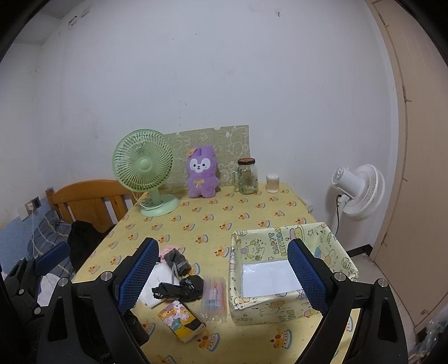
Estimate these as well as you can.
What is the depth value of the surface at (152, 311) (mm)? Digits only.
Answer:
261
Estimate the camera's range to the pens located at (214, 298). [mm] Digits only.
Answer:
272
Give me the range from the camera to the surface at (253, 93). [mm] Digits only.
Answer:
669
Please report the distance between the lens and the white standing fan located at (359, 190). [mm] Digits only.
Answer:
622
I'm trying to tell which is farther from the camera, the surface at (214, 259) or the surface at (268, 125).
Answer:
surface at (268, 125)
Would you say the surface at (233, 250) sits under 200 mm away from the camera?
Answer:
no
